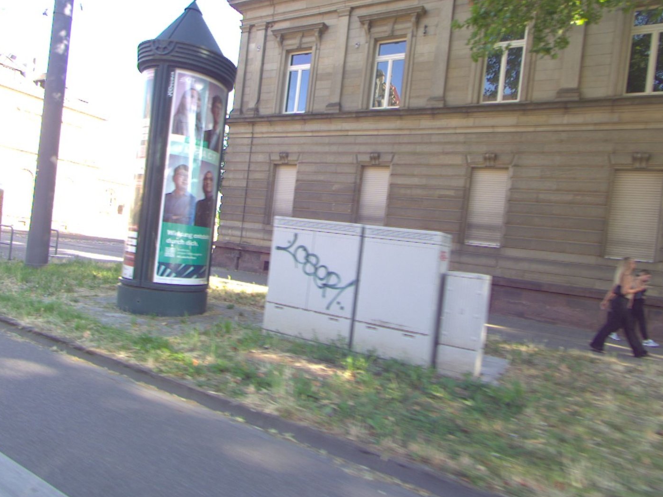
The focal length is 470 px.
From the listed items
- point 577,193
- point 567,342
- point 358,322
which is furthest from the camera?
point 577,193

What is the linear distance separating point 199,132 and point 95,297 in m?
3.67

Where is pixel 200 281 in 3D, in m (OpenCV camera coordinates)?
(-2.30, 0.56, 8.09)

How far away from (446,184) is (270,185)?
6322mm

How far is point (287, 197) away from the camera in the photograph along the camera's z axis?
16.4 meters

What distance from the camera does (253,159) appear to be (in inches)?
666

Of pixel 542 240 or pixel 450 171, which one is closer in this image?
pixel 542 240

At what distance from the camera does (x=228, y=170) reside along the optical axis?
1744 centimetres

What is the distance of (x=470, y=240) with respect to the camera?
1334 cm

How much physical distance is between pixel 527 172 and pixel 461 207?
1.88m

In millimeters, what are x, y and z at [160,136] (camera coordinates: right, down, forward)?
(-2788, -1753, 7576)

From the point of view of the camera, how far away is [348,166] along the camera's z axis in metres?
15.0

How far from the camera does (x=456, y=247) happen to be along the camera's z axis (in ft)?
43.3

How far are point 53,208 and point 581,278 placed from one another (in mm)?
12876

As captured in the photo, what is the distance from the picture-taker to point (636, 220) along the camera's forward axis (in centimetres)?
1140

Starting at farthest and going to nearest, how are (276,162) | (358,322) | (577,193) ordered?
(276,162) → (577,193) → (358,322)

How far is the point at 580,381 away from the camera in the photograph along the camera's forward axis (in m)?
5.95

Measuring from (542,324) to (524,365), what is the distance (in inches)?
236

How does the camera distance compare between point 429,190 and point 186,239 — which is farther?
point 429,190

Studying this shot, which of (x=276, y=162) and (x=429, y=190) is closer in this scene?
(x=429, y=190)

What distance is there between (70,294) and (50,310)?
2.10 meters

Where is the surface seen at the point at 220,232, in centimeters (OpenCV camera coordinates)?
(-417, -59, 1740)

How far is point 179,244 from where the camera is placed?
304 inches
